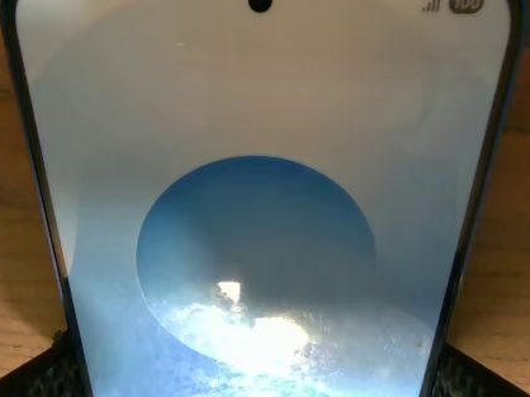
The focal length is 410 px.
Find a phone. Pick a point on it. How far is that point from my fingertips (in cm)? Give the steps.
Where the fingertips would meet: at (250, 366), depth: about 9.5 cm
Phone: at (261, 124), depth: about 6.3 cm
Ahead = object depth - fingertip depth = 6.3 - 9.5 = -3.2 cm
Right of the fingertips: about 0.2 cm
Down from the fingertips: about -4.8 cm
Total distance = sqrt(ahead^2 + right^2 + down^2) = sqrt((-3.2)^2 + 0.2^2 + (-4.8)^2) = 5.8 cm
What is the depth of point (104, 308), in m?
0.08
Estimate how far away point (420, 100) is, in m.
0.06
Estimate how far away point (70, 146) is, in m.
0.07
